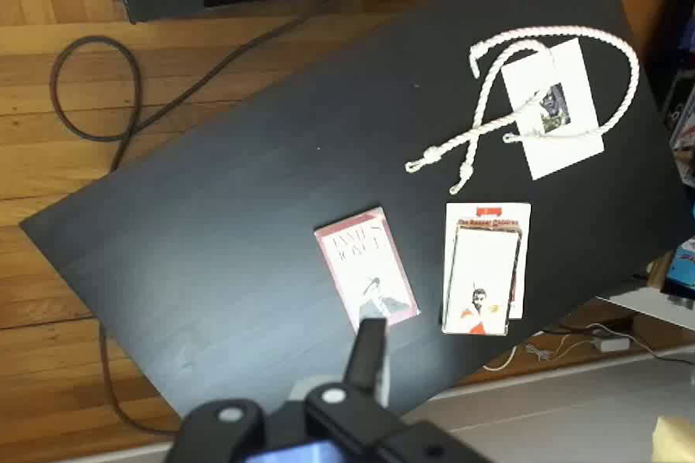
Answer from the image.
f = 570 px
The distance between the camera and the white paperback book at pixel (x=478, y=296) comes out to 35.7 inches.
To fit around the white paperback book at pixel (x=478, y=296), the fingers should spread 4.0 inches.
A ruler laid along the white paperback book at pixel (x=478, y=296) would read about 6.7 inches.
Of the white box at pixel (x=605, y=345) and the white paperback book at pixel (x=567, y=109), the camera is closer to the white paperback book.
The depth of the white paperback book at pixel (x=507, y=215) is 35.7 inches.
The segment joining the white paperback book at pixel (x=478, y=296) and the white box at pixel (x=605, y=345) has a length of 27.9 inches.
